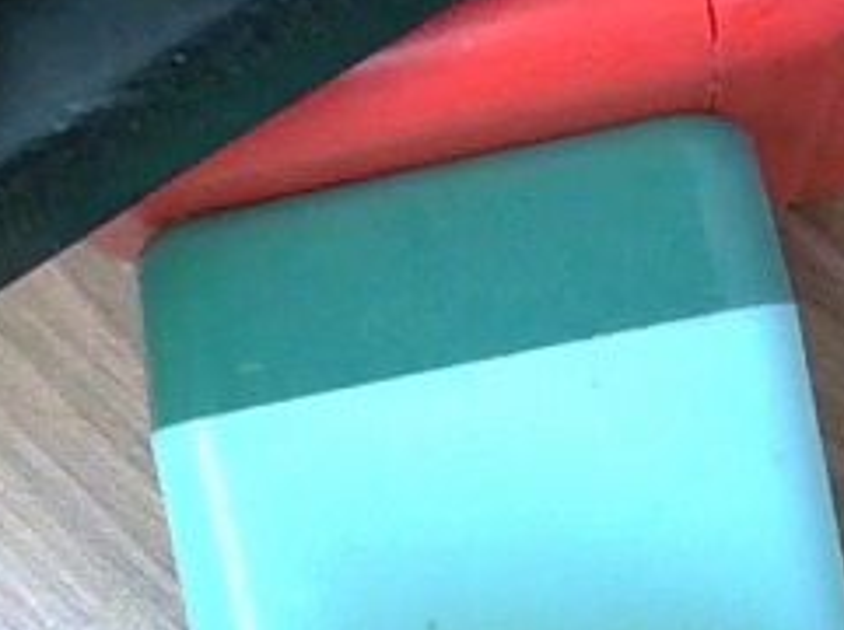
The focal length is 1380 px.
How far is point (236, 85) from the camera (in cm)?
6.7
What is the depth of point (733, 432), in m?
0.081
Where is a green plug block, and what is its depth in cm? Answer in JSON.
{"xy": [492, 453], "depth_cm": 8.1}
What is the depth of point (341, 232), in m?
0.084
